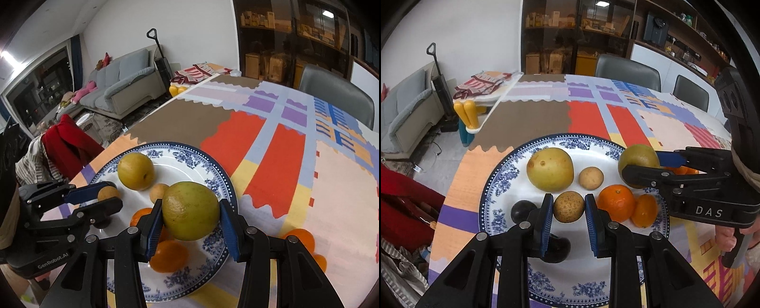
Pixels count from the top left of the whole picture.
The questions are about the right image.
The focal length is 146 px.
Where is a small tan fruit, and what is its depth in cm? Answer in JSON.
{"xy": [591, 178], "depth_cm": 15.6}
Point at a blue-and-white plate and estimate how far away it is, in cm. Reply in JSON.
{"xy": [504, 175], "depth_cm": 15.9}
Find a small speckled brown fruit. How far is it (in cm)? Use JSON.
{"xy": [568, 206], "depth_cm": 10.8}
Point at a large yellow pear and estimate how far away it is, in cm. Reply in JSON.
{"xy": [549, 169], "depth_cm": 13.3}
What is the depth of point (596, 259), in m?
0.115
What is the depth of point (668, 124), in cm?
32.4
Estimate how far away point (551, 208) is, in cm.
11.0
